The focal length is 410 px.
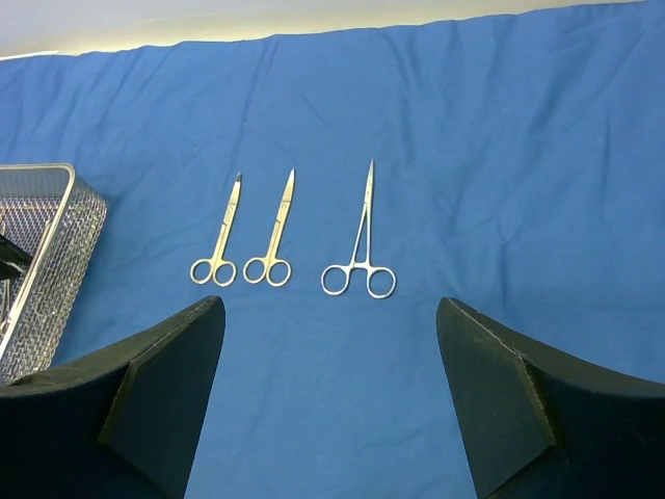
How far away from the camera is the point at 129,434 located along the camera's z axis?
0.081 m

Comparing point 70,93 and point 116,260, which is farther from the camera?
point 70,93

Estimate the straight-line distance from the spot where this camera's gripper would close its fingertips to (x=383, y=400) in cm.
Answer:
23.1

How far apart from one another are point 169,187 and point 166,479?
44.1 centimetres

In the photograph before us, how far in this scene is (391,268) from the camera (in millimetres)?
392

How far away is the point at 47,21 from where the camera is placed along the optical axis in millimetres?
624

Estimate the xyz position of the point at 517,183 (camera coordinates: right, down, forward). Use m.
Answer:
(0.184, -0.064, 0.400)

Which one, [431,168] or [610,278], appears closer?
[610,278]

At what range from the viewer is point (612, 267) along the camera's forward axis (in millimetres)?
350

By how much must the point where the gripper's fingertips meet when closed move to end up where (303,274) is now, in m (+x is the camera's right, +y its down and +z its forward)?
(-0.023, 0.008, 0.259)

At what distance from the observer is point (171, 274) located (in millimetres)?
441

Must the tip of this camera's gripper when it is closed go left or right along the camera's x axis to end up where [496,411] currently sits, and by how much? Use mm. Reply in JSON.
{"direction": "right", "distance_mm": 41}

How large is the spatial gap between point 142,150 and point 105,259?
0.501 feet

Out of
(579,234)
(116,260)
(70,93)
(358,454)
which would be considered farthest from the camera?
(70,93)

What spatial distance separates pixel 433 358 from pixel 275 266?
0.177 m

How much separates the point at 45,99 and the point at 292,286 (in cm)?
52.0

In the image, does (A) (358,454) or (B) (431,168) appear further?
(B) (431,168)

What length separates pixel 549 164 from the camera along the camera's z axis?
40.1cm

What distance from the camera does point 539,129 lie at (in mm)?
419

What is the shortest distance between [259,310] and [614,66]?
0.453m

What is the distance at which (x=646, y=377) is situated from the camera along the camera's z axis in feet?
1.028

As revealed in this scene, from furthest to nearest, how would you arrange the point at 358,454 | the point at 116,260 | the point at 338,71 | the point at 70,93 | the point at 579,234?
the point at 70,93 → the point at 338,71 → the point at 116,260 → the point at 579,234 → the point at 358,454

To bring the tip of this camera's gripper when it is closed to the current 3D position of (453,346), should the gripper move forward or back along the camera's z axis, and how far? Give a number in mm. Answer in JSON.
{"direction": "back", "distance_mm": 24}

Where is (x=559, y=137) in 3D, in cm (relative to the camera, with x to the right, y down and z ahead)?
(23.2, -11.2, 41.1)

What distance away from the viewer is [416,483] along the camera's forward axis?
1.038 feet

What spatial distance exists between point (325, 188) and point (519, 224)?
197 mm

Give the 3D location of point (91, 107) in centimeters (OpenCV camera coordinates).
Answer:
(-34.3, -20.2, 58.3)
